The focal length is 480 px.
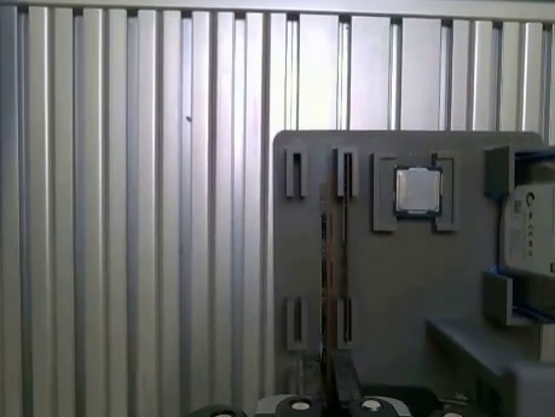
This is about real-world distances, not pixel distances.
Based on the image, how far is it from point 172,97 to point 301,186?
119 mm

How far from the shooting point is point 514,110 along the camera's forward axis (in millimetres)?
362

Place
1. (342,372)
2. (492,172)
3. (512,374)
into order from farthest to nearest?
(492,172)
(512,374)
(342,372)

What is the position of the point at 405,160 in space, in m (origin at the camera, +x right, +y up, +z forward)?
(0.095, 0.036, 0.352)

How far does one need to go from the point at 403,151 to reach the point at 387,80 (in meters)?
0.056

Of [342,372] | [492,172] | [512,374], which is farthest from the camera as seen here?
[492,172]

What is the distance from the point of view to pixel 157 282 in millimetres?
361

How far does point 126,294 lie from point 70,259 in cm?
4.9

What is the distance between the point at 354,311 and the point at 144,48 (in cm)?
25.1

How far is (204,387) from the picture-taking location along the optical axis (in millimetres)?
363

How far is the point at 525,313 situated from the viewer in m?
0.319

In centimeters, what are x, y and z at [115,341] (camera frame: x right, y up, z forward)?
(-12.3, -10.1, 36.1)

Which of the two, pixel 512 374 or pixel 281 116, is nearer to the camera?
pixel 512 374

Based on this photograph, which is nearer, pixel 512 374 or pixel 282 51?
pixel 512 374

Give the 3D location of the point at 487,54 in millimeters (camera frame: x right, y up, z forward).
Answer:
(161, 117, 362)

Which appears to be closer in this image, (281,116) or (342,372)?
(342,372)

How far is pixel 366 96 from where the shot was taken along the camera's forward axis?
14.21 inches

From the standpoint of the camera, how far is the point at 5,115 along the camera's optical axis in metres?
0.358

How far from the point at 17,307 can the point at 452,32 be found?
1.277 feet

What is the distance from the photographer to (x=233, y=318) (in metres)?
0.363

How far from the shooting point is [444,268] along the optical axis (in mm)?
357

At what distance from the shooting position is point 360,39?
1.184 feet

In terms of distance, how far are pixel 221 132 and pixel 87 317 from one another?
172 mm
